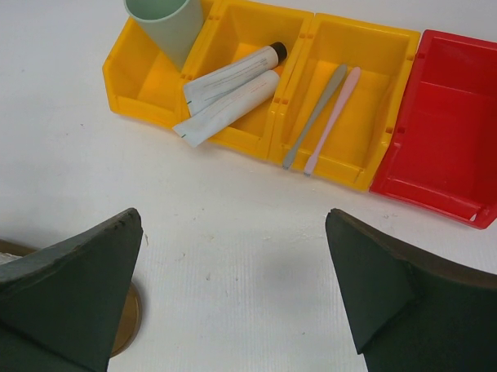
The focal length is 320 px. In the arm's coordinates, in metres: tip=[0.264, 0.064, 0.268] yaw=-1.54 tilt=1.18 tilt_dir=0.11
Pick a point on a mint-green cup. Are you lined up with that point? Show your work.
Mint-green cup: pixel (166, 6)
Spot straight below the gripper: (275, 251)
Offset right in the image ~ -0.124 m
Offset up in the image ~ 0.306 m
Image right, in the arm's axes = (cos(yaw), sin(yaw)) = (cos(-1.54), sin(-1.54)) = (0.031, -1.000)
Image up, in the arm's axes = (-sin(yaw), cos(yaw)) = (1.000, 0.031)
Move = offset right * image right + offset up * image up = -0.124 * (0.031, -1.000) + 0.306 * (1.000, 0.031) = (0.302, 0.133) m
Goal = tip + move = (0.264, 0.064) + (0.302, 0.133) = (0.566, 0.197) m
Distance to move = sqrt(0.302**2 + 0.133**2) = 0.330 m
Lined up (within 0.02 m)? 0.330 >= 0.02, so no
